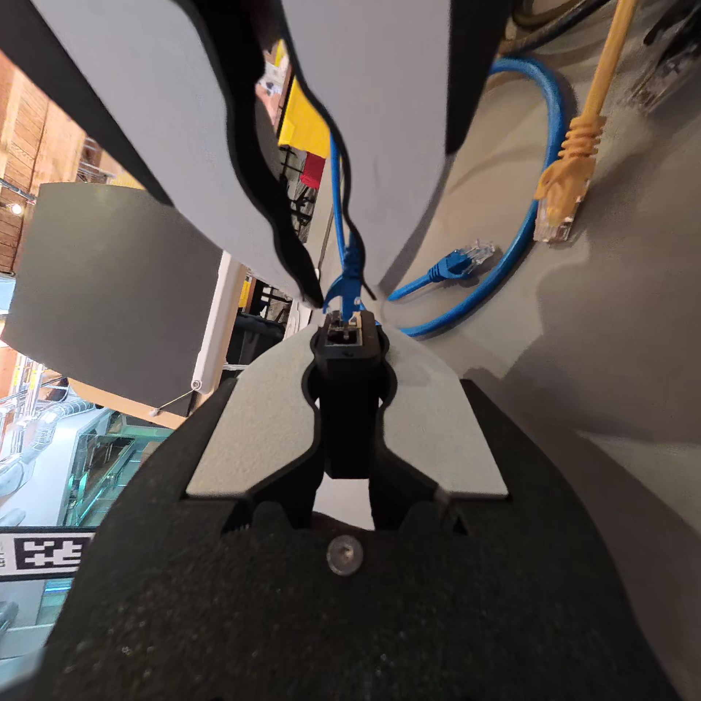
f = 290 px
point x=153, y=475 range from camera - 6.5 cm
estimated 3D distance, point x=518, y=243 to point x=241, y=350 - 177.0 cm
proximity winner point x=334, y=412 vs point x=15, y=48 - point x=15, y=48
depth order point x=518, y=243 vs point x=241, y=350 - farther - point x=241, y=350
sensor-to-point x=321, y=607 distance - 4.3 cm
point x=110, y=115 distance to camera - 6.2 cm
